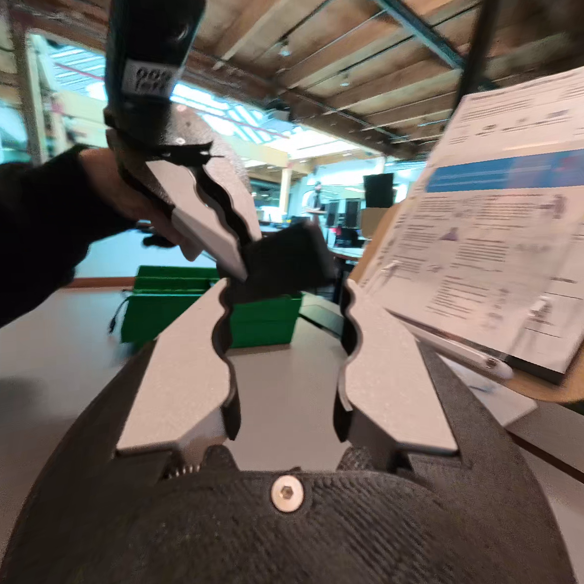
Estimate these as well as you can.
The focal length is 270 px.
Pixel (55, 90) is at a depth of 4.45 m.
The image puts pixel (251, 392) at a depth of 0.36 m.
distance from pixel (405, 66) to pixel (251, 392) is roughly 5.83 m
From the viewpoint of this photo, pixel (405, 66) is 4.50 m away.
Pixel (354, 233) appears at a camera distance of 4.62 m.
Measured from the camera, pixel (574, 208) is 0.32 m away.
